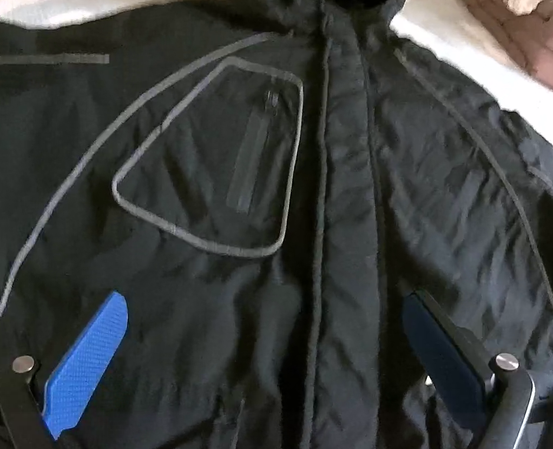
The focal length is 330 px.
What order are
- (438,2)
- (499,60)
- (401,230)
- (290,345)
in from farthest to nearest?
(438,2) > (499,60) > (401,230) > (290,345)

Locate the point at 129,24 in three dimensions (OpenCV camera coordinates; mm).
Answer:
(-160, -215, 288)

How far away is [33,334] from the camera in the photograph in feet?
0.456

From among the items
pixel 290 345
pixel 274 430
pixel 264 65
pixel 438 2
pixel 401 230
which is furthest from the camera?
pixel 438 2

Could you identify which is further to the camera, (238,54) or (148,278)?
(238,54)

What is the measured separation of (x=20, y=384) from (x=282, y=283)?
0.150 m

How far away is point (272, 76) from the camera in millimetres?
288

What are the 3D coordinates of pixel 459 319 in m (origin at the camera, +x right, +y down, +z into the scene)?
(0.118, 0.063, 0.186)

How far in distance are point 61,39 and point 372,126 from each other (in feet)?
1.108

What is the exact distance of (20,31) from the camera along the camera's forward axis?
212mm

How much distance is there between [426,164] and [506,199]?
0.301ft

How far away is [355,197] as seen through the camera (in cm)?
23.2

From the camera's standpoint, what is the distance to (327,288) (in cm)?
19.1

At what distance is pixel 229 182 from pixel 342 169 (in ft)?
0.275

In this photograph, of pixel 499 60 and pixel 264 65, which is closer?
pixel 264 65

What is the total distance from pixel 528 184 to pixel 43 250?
416 mm

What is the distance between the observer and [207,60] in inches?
11.10

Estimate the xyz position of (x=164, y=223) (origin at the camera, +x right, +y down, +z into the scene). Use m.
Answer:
(-0.067, 0.000, 0.191)

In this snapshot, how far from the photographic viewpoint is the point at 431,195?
0.811 feet

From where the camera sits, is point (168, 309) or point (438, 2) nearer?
point (168, 309)

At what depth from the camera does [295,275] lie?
194 mm

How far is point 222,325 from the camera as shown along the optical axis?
0.170 metres

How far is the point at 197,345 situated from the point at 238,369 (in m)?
0.024
